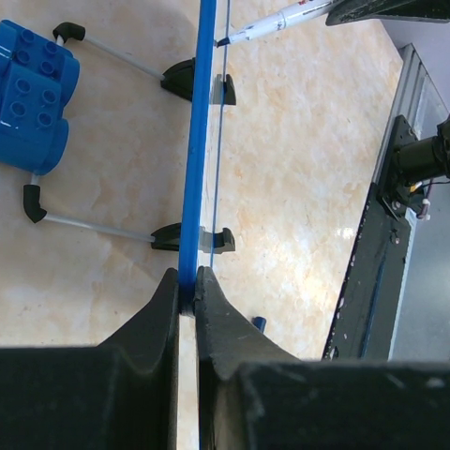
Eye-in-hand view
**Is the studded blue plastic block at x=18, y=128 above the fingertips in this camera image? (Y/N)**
Y

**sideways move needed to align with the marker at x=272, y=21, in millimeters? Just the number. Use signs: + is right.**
42

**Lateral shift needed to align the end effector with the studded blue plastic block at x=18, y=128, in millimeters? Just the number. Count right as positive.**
-104

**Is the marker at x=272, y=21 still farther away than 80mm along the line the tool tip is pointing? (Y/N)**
Y

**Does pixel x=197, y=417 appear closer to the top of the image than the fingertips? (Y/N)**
N

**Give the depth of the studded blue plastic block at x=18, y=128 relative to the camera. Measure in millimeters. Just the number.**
244

